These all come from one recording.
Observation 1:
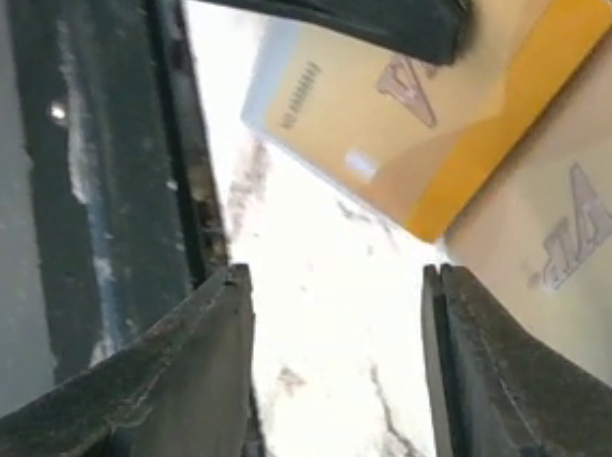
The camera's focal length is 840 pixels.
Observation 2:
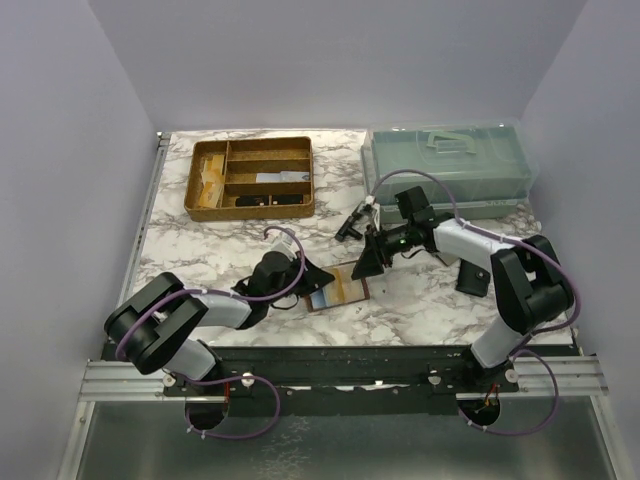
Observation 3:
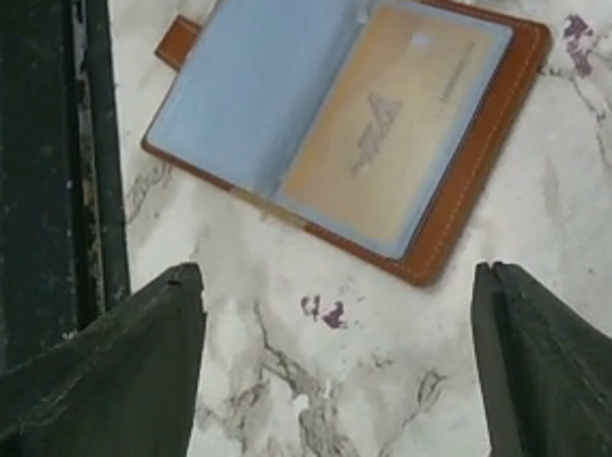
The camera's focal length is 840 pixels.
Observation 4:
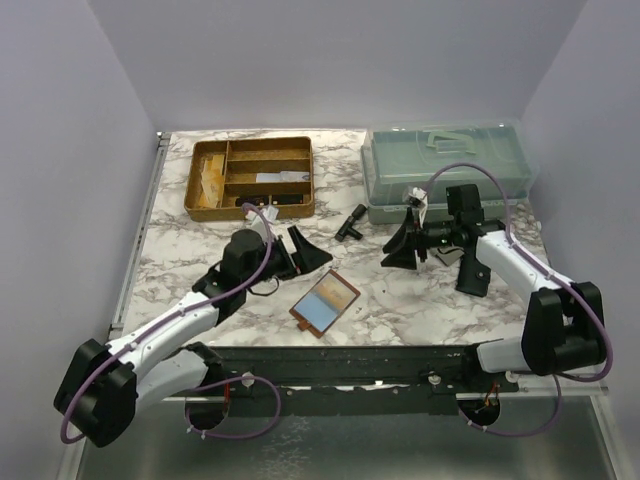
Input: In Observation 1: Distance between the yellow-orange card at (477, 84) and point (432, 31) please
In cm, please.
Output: Roughly 1.9cm.
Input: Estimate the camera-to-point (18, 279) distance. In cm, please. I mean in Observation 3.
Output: Roughly 40.9cm.
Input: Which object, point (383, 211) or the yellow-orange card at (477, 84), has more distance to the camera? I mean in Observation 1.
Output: Point (383, 211).
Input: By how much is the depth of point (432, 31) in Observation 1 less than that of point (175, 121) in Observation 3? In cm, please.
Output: 19.8cm.
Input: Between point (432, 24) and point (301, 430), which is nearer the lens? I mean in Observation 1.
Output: Point (432, 24).
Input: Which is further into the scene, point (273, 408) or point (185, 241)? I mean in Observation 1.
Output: Point (185, 241).
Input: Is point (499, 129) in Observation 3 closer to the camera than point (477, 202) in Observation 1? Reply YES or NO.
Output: NO.
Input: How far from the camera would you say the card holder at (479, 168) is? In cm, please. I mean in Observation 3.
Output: Roughly 29.1cm.
